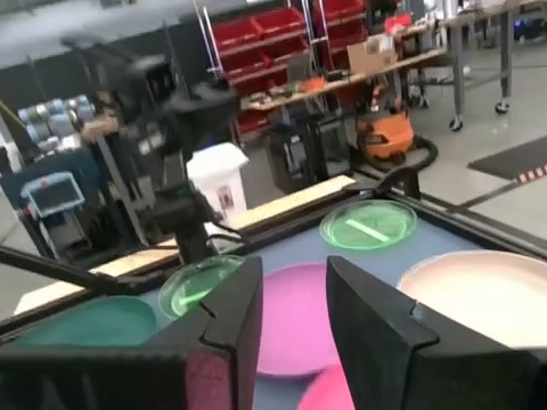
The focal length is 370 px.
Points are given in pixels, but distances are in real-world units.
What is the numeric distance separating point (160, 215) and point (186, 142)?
17.7cm

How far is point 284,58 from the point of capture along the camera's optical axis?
371.4 centimetres

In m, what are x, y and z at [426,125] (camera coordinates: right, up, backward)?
(1.434, 0.743, -3.514)

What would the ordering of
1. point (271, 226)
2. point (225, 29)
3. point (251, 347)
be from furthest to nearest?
1. point (225, 29)
2. point (271, 226)
3. point (251, 347)

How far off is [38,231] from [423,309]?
2.875m

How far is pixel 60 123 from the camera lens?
2280mm

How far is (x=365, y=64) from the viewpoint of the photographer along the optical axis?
2838 mm

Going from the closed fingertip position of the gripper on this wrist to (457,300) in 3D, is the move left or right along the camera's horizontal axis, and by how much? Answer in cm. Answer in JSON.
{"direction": "right", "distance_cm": 20.5}

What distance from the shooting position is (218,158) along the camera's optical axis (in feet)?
8.164

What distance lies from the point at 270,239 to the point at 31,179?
2223 millimetres

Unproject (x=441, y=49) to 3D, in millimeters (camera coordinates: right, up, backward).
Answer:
(1372, 1272, -3060)

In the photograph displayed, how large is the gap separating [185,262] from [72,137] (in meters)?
2.120

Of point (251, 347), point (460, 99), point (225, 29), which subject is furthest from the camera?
point (225, 29)

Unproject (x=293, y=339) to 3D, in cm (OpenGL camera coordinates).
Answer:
(2.3, -15.7, -43.0)

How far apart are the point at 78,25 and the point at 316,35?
2433 mm

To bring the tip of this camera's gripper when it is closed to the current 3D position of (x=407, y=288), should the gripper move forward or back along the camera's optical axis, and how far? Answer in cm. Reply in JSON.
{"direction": "forward", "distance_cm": 34.6}

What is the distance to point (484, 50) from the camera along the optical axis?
4723 mm

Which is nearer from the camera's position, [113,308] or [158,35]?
[113,308]

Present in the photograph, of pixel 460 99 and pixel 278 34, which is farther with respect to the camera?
pixel 278 34

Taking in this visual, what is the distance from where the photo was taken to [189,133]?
425 mm

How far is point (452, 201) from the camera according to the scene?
2207mm

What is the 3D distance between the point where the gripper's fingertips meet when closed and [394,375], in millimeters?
48

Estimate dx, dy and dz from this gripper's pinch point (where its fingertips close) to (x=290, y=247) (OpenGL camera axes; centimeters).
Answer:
(2.1, -5.3, -51.3)

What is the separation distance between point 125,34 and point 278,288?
4089 millimetres

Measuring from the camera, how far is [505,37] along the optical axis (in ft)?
10.437

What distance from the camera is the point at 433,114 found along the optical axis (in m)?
3.779

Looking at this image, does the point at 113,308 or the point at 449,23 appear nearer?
the point at 113,308
